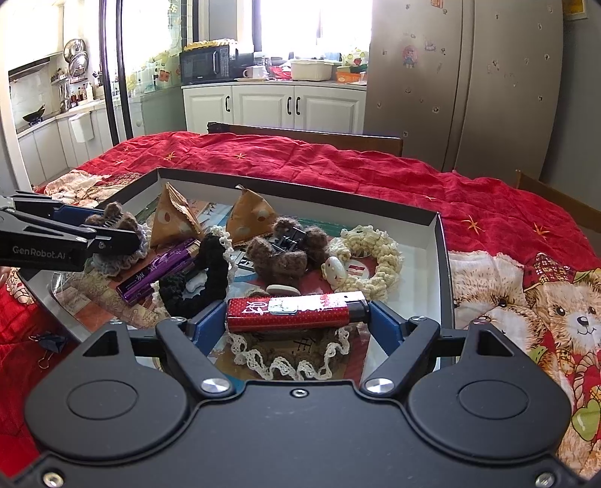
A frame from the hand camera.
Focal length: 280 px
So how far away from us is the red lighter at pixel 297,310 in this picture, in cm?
13.8 centimetres
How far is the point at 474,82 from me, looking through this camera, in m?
0.870 metres
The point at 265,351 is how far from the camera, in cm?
14.2 centimetres
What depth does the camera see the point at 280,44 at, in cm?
179.2 centimetres
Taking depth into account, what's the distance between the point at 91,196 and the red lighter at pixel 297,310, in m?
0.392 metres
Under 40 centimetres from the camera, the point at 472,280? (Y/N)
Y
